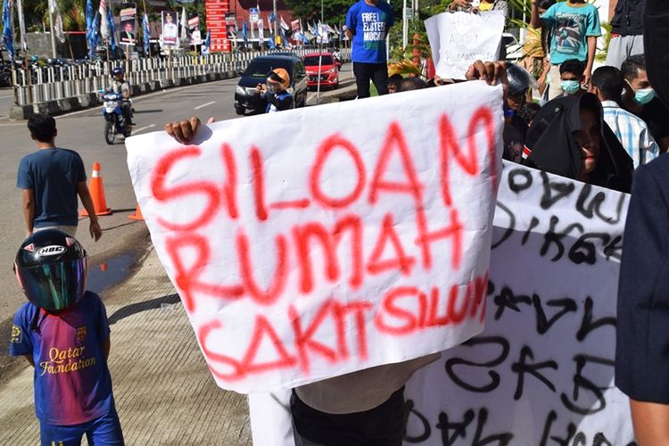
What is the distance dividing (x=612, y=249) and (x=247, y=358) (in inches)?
58.7

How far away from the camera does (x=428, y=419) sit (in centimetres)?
318

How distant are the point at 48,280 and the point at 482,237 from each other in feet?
6.18

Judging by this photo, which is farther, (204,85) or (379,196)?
(204,85)

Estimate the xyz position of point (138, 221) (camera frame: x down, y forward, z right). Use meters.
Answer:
(-0.02, 10.86, -2.53)

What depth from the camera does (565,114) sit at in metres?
3.65

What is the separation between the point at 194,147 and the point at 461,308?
0.90 metres

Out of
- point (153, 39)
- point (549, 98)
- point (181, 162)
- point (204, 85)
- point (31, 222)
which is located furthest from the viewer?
point (153, 39)

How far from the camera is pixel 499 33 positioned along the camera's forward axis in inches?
191

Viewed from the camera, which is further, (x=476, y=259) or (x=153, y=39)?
(x=153, y=39)

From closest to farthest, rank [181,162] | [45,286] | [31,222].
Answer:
[181,162] → [45,286] → [31,222]

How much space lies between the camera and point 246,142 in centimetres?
236

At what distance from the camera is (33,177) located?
6.47 meters

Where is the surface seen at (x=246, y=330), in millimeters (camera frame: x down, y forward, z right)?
(305, 2383, -249)

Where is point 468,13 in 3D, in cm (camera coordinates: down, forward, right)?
(-121, 486, 78)

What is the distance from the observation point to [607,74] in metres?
5.07

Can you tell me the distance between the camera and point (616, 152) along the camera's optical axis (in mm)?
3711

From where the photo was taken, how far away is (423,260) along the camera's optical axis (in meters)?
2.42

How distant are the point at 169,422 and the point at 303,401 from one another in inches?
87.5

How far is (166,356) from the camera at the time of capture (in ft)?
18.6

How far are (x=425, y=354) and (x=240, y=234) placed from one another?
64 cm

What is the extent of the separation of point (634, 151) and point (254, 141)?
9.76 ft

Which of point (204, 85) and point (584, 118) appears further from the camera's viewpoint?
point (204, 85)
